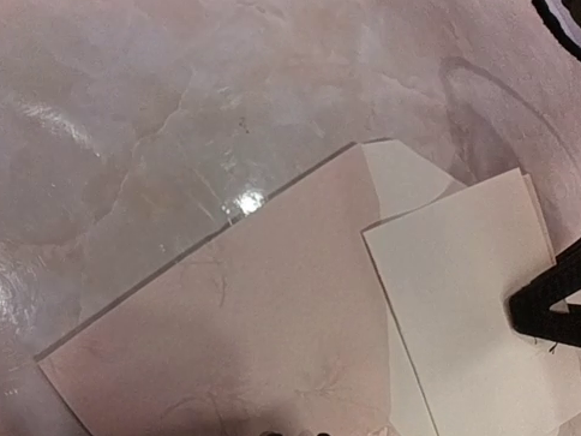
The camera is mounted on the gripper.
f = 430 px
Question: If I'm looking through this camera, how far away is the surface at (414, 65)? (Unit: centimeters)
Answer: 17.3 centimeters

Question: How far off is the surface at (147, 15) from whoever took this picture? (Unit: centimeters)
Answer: 11.3 centimeters

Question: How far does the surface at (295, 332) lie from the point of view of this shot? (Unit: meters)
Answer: 0.107 meters

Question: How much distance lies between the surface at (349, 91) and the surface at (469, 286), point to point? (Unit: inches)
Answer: 3.2 inches

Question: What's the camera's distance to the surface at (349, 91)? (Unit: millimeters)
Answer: 145 millimeters

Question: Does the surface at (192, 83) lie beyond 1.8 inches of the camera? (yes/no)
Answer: yes

